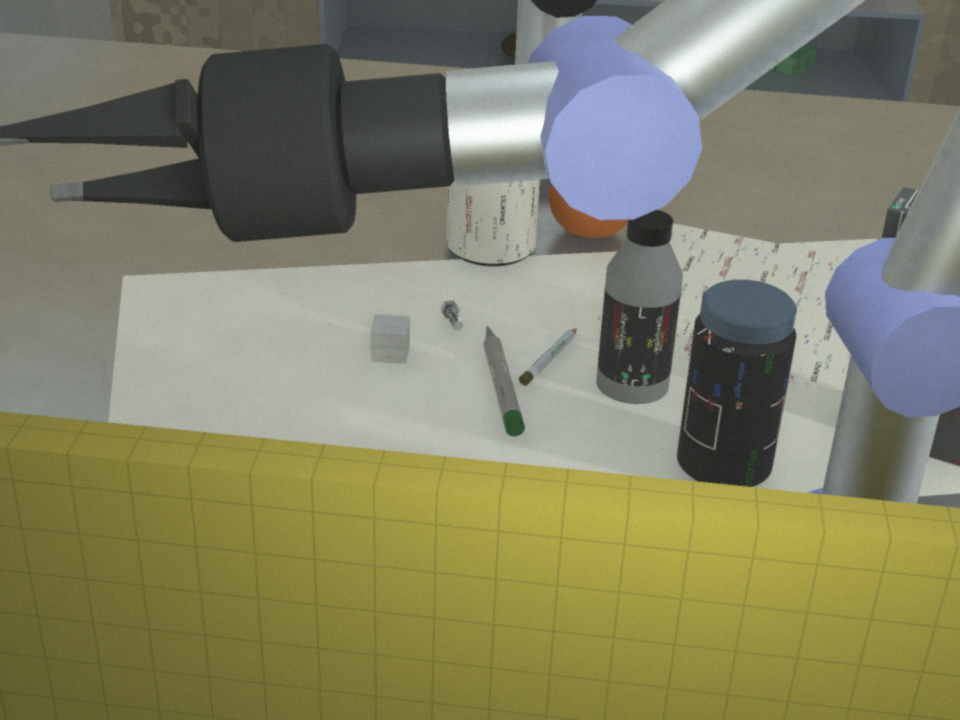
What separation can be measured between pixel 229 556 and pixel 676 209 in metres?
0.818

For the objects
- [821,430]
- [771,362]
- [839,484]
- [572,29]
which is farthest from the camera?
[821,430]

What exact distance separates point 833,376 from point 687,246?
0.211m

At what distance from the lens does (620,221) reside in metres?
1.157

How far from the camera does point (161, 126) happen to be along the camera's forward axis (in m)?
0.587

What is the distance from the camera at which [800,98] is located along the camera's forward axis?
1466 millimetres

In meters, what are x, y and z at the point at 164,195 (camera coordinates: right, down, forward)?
(-0.150, -0.078, 0.664)

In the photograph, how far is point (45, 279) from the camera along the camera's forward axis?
1095mm

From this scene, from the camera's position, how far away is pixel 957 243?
27.10 inches

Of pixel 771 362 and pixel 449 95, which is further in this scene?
pixel 771 362

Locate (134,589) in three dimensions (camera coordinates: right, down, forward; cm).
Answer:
(-12.4, 8.2, 50.1)

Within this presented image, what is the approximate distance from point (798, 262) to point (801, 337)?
0.397 ft

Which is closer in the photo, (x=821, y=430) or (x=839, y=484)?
(x=839, y=484)

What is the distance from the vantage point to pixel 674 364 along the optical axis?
102.1 cm

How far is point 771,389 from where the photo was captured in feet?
2.793

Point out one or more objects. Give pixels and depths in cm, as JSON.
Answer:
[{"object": "jar", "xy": [737, 383], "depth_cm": 84.5}, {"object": "bolt", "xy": [452, 314], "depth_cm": 105.1}]

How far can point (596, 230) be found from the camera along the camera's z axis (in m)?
1.156

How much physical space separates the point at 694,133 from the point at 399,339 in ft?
1.437
